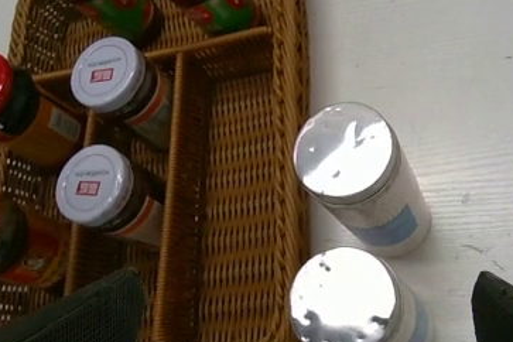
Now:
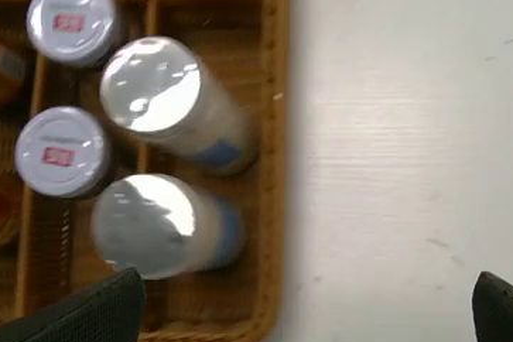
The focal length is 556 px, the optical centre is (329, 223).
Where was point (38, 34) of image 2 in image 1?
[79, 88]
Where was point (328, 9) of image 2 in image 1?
[344, 43]
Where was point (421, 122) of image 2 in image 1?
[443, 129]
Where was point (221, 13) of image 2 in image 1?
[242, 59]
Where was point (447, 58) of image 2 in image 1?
[463, 66]
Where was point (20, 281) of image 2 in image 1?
hidden
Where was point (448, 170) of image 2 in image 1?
[476, 172]
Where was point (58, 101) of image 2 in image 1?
hidden
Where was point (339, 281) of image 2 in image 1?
hidden
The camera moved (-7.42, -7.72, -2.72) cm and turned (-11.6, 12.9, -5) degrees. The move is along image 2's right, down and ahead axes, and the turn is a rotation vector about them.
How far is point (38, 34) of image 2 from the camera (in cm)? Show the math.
Same point in image 1: (79, 88)
Lens distortion: small
Corrected for the turn = (79, 88) rotated by (11.6, -12.9, 5) degrees = (-101, -105)
Disparity in x = -101 − 38 = -139 px
Pixels from centre = -101 − 329 = -430 px
Depth = (focal length × move right − pixels from centre × move ahead) / disparity = (556 × (-7.42) − (-430) × (-2.72)) / (-139) = (-4125.52 − 1169.6) / (-139) = -5295.12 / (-139) = 38.1 cm
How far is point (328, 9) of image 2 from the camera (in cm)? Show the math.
Same point in image 1: (344, 43)
Lens distortion: small
Corrected for the turn = (344, 43) rotated by (11.6, -12.9, 5) degrees = (235, -100)
Disparity in y = -100 − 9 = -109 px
Pixels from centre = -100 − 223 = -323 px
Depth = (focal length × move down − pixels from centre × move ahead) / disparity = (556 × (-7.72) − (-323) × (-2.72)) / (-109) = (-4292.32 − 878.56) / (-109) = -5170.88 / (-109) = 47.4 cm
